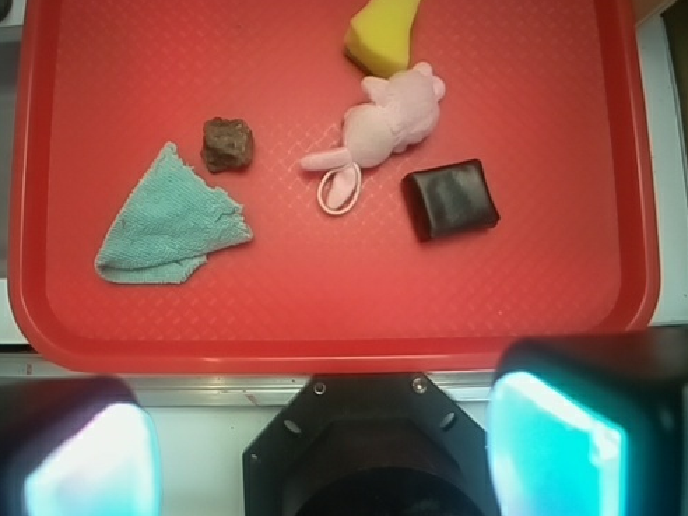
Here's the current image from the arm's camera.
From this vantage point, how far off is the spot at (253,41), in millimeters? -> 298 millimeters
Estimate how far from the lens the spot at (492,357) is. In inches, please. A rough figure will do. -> 11 inches
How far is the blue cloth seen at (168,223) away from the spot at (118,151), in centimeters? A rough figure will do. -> 7 centimeters
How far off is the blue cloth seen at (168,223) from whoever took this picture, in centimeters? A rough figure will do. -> 26 centimeters
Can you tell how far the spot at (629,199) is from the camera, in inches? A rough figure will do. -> 12 inches
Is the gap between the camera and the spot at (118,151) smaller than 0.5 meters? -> Yes
